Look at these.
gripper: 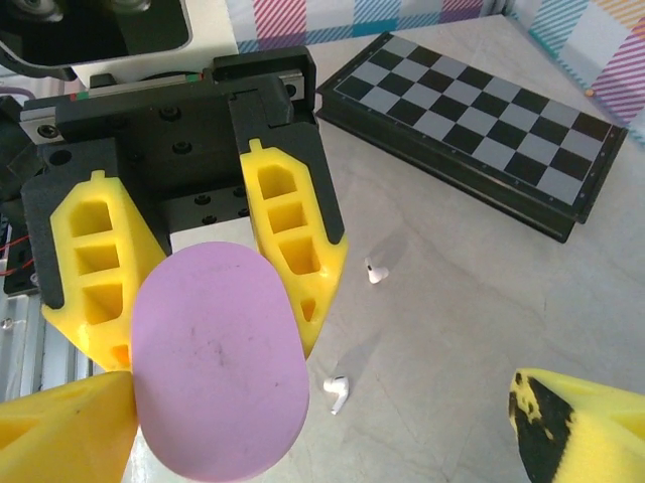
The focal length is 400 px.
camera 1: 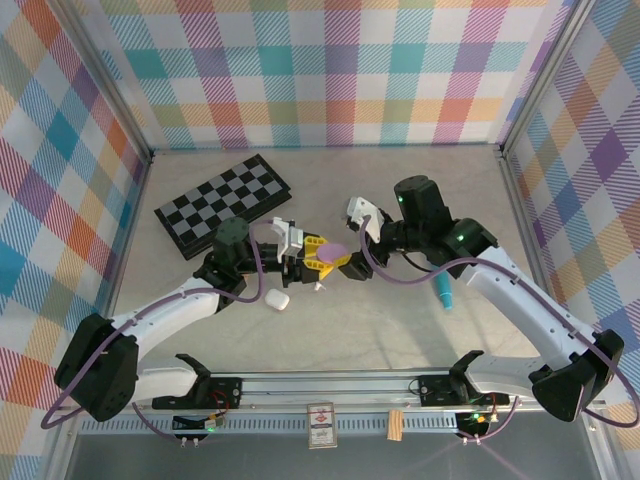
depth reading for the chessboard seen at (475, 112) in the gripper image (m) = 0.504
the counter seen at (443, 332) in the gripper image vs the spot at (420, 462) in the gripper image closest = spot at (420, 462) in the gripper image
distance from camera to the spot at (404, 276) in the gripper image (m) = 0.425
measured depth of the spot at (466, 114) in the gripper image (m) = 0.502
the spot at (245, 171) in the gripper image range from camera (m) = 0.116
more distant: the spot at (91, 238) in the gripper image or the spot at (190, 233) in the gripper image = spot at (190, 233) in the gripper image
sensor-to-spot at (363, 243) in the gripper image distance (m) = 0.446
